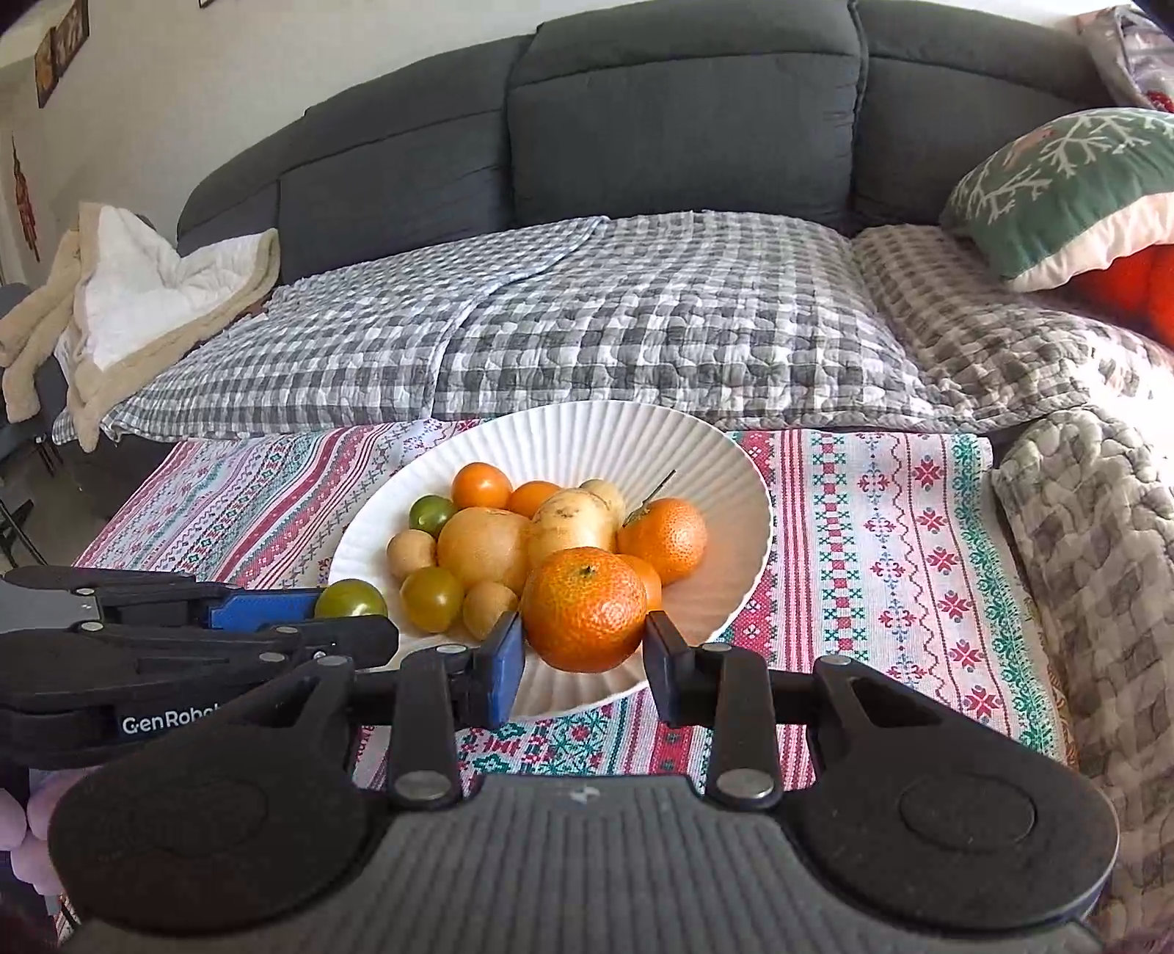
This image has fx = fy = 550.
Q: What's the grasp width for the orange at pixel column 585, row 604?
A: ~31 millimeters
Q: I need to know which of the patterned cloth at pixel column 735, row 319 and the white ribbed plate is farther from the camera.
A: the patterned cloth
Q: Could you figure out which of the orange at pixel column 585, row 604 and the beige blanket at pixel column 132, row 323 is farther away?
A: the beige blanket
